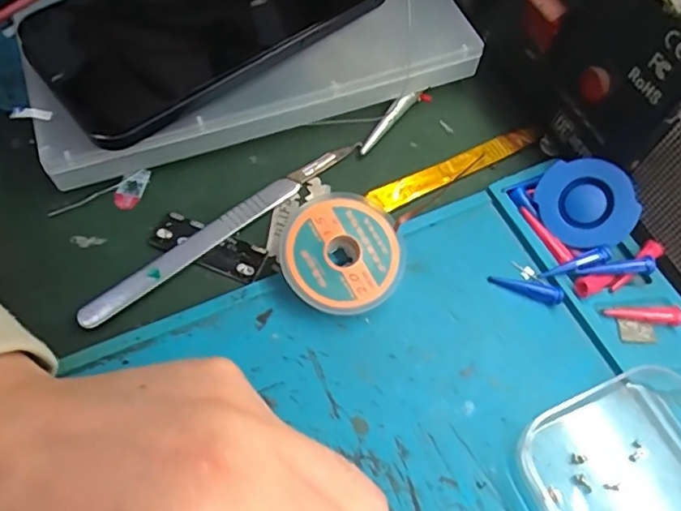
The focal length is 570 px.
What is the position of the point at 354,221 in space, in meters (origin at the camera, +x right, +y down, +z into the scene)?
(0.005, -0.013, 0.214)

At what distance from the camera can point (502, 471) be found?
0.189 metres

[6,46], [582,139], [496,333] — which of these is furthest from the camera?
[6,46]

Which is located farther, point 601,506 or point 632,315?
point 632,315

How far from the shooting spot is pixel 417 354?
209 mm

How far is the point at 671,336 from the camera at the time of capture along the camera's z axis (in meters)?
0.214

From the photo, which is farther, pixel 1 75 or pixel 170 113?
pixel 1 75

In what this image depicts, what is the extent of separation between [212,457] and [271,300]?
0.091m

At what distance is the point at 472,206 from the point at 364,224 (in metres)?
0.053

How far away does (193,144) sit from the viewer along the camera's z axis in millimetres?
233

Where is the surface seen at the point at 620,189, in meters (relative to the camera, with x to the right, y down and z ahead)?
(0.108, -0.026, 0.221)

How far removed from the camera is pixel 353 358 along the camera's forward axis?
20.5 cm

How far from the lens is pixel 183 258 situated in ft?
0.718

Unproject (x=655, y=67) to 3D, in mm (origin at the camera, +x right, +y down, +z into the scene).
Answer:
(105, -63, 191)

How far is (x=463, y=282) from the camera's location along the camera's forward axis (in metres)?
0.223

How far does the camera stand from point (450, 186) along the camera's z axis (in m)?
0.246

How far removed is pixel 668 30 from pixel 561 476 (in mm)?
148

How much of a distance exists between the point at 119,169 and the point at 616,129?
194 millimetres

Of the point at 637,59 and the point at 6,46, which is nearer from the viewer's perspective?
the point at 637,59

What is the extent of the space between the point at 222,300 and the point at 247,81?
9.0cm

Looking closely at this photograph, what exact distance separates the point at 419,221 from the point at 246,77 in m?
0.091

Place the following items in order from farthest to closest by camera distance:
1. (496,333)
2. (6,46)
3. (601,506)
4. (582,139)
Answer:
(6,46)
(582,139)
(496,333)
(601,506)

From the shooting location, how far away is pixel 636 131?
0.687 ft
